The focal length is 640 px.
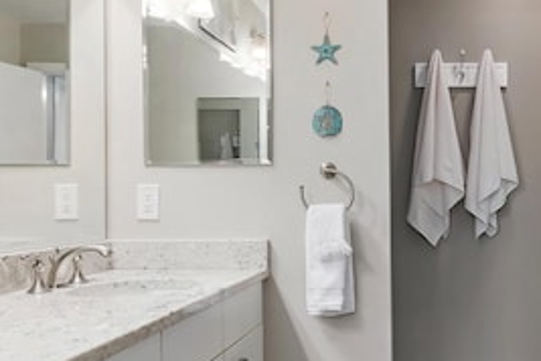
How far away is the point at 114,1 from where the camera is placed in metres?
2.57

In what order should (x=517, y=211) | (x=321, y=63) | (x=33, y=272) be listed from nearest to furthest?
(x=33, y=272)
(x=321, y=63)
(x=517, y=211)

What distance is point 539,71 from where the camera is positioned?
3.04 m

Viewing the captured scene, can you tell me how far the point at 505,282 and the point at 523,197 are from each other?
0.43 m

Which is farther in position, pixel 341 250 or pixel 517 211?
pixel 517 211

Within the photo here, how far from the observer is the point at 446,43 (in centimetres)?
315

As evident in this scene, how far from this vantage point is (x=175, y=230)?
2.46m

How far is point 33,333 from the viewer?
1311 mm

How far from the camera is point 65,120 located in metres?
2.37

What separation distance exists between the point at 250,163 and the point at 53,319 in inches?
43.0

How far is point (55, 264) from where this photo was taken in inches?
80.9

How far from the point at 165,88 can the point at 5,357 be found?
5.08 feet

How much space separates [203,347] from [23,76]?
41.5 inches

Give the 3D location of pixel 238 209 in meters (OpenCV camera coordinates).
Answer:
(-0.11, 0.11, 2.43)

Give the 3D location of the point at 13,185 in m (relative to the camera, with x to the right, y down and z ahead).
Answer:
(-0.74, 0.03, 2.08)

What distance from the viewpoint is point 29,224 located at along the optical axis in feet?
7.00

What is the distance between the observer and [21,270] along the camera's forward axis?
2.03 metres

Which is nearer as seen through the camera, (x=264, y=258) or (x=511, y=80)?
(x=264, y=258)

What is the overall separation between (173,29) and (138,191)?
1.98 feet

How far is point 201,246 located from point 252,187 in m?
0.28

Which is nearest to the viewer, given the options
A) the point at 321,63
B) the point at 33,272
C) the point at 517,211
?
the point at 33,272

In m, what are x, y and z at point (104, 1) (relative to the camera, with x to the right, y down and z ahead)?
(-0.58, -0.64, 2.57)

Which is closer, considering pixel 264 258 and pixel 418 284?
pixel 264 258
